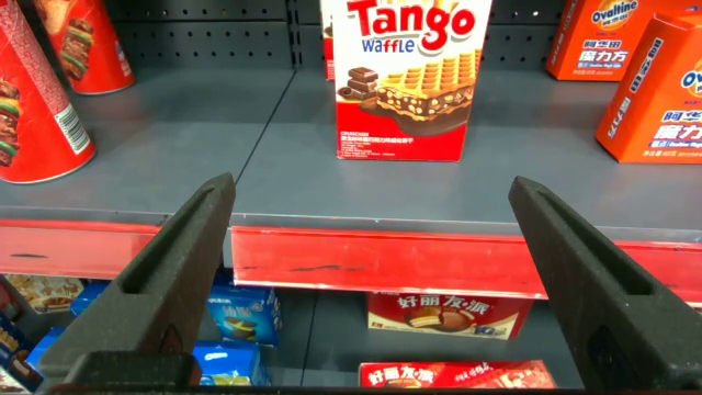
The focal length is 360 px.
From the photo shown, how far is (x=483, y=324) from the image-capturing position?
585mm

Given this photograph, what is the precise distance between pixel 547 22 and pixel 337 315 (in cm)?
53.7

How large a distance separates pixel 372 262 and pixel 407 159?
95 mm

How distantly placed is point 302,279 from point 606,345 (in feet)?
0.594

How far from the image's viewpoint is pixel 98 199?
259 millimetres

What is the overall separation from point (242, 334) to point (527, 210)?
0.556 meters

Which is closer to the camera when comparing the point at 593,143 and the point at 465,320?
the point at 593,143

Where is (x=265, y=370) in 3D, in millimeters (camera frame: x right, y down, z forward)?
(-121, 250, 515)

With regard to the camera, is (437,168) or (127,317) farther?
(437,168)

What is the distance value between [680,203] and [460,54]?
0.577ft

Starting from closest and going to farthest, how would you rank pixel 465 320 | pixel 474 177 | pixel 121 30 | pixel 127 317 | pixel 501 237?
pixel 127 317 → pixel 501 237 → pixel 474 177 → pixel 121 30 → pixel 465 320

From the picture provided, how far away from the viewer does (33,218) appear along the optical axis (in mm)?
254

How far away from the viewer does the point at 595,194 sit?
9.74 inches

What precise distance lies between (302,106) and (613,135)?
27.1cm

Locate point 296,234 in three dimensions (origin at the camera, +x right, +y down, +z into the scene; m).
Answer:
(-0.034, 0.024, 0.227)

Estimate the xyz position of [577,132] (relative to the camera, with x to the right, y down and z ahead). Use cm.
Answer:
(20.0, -5.6, 31.8)

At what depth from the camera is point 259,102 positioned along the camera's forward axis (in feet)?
1.237

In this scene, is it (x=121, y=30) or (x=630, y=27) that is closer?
(x=630, y=27)

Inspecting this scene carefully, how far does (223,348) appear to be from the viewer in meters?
0.468

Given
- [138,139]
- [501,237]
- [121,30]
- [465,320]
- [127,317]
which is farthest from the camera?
[465,320]

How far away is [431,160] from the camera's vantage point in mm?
283

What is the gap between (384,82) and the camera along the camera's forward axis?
249 millimetres

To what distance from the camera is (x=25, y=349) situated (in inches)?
21.84
